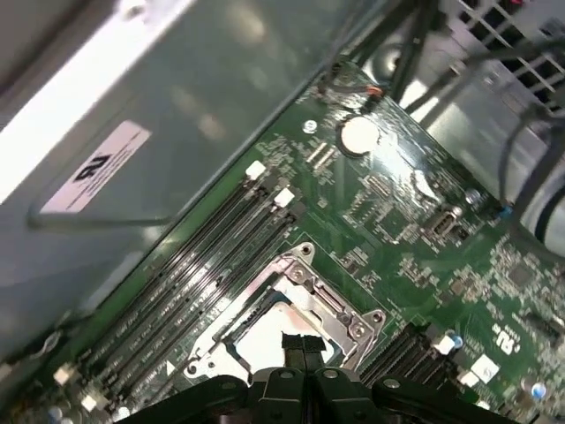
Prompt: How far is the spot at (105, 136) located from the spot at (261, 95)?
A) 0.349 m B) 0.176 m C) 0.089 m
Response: C)

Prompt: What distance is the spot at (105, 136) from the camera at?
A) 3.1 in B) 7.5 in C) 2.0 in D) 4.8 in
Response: A)

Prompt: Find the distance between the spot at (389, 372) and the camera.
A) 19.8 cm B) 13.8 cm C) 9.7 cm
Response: A)

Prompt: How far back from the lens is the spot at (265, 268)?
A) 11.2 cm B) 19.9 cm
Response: B)

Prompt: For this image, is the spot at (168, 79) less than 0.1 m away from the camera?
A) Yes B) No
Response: A)

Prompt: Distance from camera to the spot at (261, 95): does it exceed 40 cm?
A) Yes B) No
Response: B)

